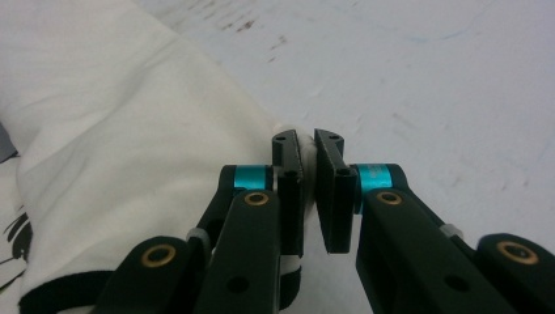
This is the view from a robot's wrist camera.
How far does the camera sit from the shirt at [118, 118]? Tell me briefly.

The distance from the camera to the shirt at [118, 118] is 14.3 centimeters.

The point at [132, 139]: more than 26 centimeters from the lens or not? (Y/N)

N

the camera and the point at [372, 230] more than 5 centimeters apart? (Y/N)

Y

